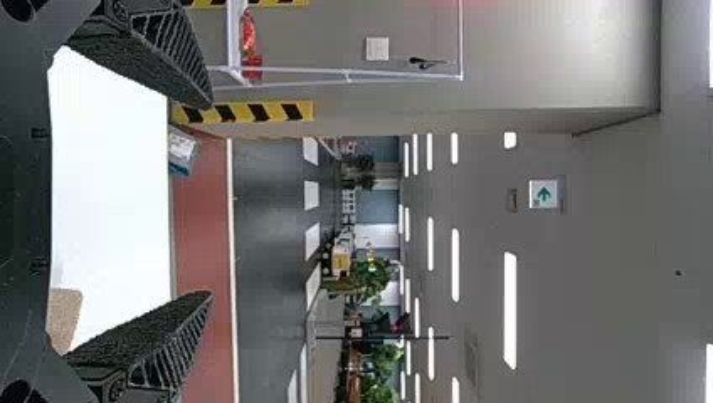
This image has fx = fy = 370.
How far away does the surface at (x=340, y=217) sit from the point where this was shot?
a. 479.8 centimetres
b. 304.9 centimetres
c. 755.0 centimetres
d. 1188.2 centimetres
d
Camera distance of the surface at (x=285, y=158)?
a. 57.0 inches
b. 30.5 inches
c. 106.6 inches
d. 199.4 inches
d
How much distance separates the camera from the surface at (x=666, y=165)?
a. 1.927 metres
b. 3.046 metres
a
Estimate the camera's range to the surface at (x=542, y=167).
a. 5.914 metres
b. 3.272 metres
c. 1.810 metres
b
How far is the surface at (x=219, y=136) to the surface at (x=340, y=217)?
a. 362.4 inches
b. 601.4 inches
a
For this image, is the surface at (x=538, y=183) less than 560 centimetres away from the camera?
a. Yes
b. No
a
